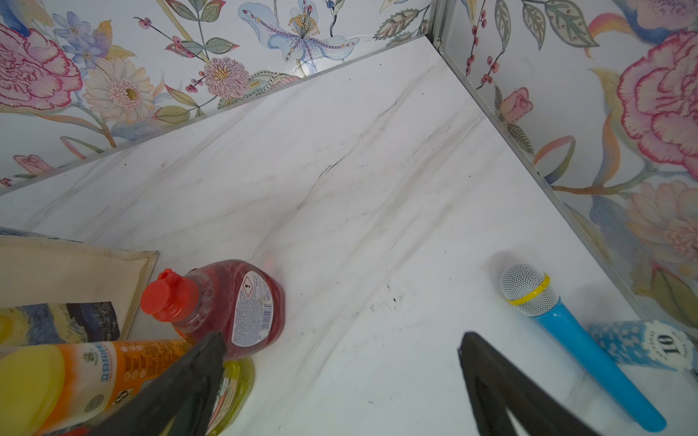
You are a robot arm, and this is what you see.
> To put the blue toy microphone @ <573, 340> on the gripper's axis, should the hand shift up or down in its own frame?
The gripper should go down.
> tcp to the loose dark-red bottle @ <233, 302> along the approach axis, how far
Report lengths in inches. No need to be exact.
Approx. 4 in.
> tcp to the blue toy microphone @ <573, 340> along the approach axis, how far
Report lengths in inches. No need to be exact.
Approx. 5 in.
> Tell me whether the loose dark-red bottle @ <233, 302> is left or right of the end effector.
Pretty sure it's left.
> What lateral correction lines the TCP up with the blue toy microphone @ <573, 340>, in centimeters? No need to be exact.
25 cm right or so.
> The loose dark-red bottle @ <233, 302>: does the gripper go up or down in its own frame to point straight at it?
It's down in the gripper's frame.
